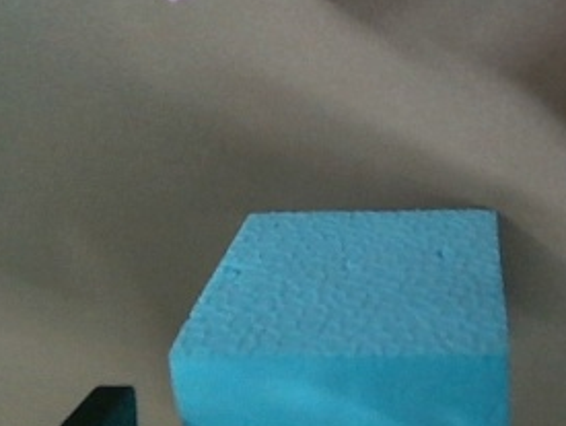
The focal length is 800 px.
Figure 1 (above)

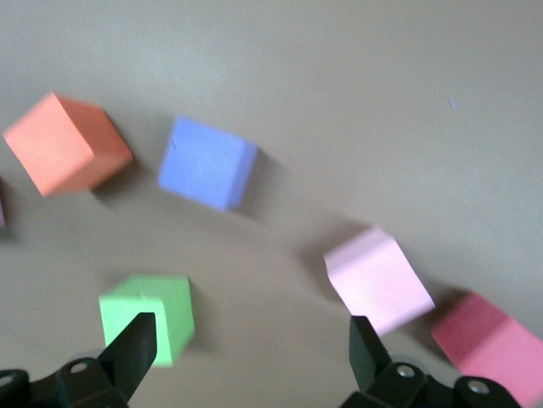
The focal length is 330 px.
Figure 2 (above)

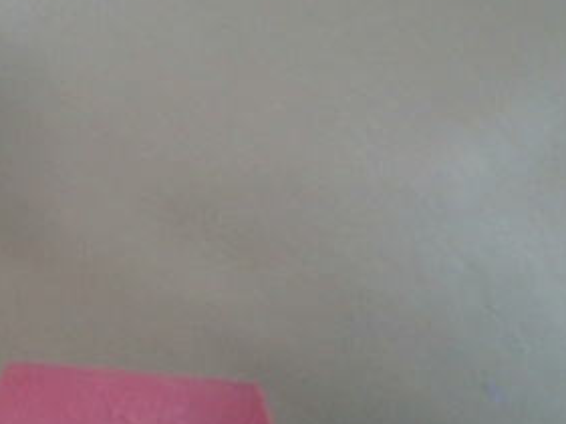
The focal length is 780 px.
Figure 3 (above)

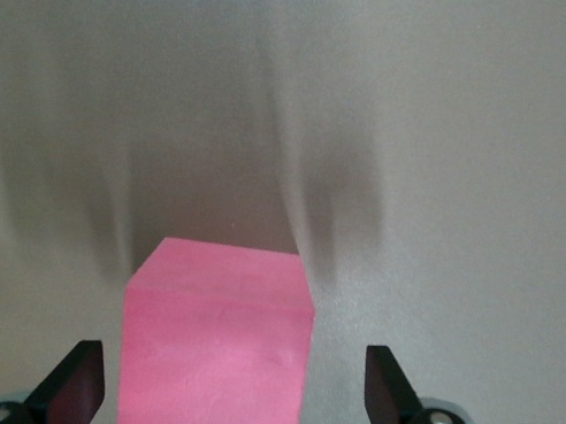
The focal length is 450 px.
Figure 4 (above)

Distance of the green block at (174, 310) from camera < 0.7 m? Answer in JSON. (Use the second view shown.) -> {"value": true}
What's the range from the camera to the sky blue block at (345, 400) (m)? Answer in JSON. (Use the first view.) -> {"value_m": 0.139}
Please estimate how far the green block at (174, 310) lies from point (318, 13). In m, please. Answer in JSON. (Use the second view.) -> {"value_m": 0.300}
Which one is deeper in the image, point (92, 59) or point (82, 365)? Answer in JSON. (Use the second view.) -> {"value": "point (92, 59)"}
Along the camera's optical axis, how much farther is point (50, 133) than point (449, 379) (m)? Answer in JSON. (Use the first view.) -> {"value_m": 0.065}
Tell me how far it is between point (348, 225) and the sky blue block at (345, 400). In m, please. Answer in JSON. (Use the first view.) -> {"value_m": 0.052}
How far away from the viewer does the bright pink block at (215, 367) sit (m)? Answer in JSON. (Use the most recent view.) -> {"value_m": 0.140}
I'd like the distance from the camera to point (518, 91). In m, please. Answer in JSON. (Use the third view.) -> {"value_m": 0.366}
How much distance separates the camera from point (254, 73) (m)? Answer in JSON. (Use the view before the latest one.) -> {"value_m": 0.352}
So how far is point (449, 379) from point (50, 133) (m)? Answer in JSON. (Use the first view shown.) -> {"value_m": 0.114}
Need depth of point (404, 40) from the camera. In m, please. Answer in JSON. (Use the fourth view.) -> {"value_m": 0.179}
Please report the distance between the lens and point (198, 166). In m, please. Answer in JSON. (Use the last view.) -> {"value_m": 0.186}
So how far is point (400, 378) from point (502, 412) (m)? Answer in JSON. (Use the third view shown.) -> {"value_m": 0.054}
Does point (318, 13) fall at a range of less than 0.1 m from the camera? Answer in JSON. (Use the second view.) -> {"value": false}
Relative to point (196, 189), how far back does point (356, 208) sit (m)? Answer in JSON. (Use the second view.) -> {"value_m": 0.047}
